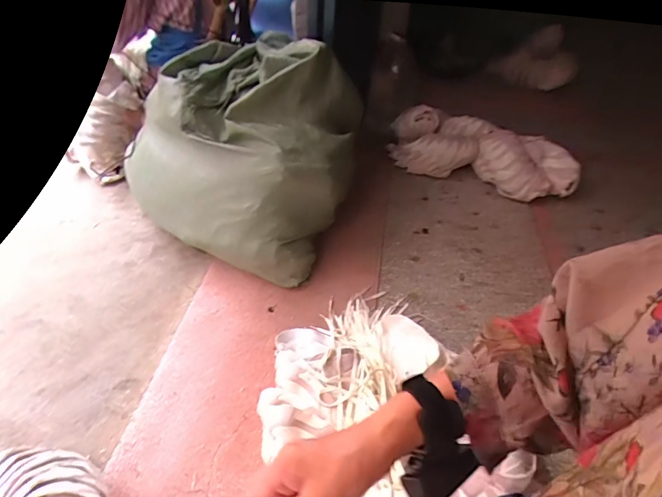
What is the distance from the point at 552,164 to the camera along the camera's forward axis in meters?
1.639

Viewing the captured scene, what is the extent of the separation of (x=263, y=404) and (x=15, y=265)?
101.9cm

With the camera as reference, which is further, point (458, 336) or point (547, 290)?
point (547, 290)

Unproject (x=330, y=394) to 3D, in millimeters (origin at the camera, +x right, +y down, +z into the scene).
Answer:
(-1, 284, 797)

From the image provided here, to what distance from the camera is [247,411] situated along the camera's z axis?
92.4 centimetres

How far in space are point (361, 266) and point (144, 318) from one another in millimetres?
634

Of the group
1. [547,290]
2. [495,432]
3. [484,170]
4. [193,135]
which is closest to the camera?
[495,432]

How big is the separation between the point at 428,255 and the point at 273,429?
799 mm

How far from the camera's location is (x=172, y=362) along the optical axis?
1010 mm

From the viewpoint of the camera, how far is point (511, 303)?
4.145ft

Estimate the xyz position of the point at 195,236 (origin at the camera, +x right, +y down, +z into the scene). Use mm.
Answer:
(-388, -33, 1179)

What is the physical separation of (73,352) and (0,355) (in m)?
0.187

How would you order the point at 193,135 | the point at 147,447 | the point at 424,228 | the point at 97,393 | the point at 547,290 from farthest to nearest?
1. the point at 424,228
2. the point at 547,290
3. the point at 193,135
4. the point at 97,393
5. the point at 147,447

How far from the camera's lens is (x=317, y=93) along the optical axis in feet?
3.636

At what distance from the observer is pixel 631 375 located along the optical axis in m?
0.265

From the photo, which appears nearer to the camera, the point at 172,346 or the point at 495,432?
the point at 495,432

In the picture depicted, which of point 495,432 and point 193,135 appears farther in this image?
point 193,135

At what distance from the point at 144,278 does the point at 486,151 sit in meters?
1.382

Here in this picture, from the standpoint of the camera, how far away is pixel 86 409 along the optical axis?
3.042 feet

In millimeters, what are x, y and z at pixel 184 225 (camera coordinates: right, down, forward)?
(-419, -65, 1178)

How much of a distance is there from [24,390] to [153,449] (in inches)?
14.83

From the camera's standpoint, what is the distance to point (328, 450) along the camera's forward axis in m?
0.303

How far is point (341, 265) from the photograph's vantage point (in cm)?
123.6
